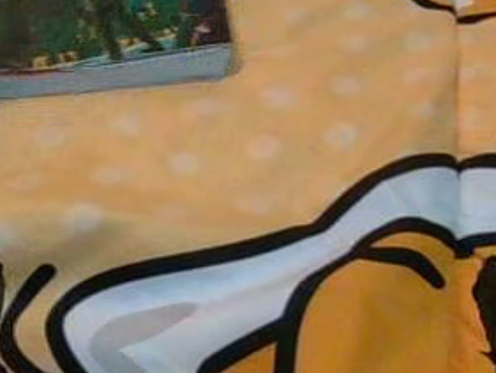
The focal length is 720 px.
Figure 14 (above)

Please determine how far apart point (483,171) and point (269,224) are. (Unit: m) 0.075 metres
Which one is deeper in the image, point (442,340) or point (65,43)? Point (65,43)
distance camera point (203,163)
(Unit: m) 0.253 metres
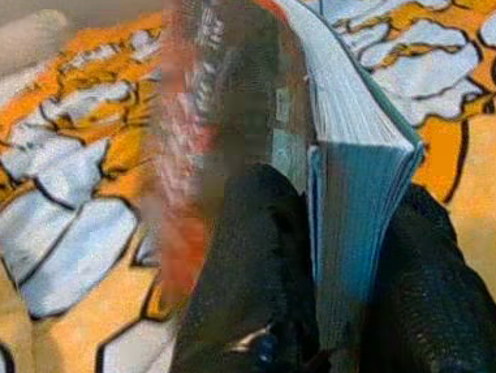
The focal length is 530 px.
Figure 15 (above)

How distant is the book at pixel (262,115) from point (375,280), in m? 0.074 metres
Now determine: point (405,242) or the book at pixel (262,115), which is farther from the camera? The book at pixel (262,115)
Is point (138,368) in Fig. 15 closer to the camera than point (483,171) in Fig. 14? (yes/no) No
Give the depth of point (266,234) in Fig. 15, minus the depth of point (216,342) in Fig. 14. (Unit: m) -0.145 metres
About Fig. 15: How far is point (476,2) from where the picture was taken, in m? 0.656 metres
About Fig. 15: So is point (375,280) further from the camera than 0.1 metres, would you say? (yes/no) No
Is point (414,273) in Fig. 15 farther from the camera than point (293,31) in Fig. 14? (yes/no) No
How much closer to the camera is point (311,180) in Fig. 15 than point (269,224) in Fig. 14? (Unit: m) 0.169 metres
